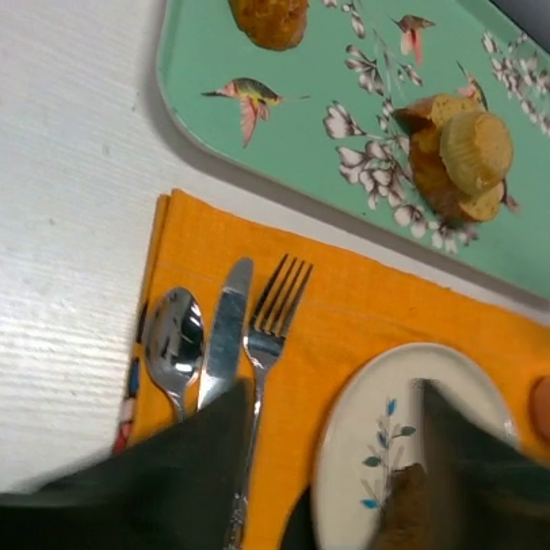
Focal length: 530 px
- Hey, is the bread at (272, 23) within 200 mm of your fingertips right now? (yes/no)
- no
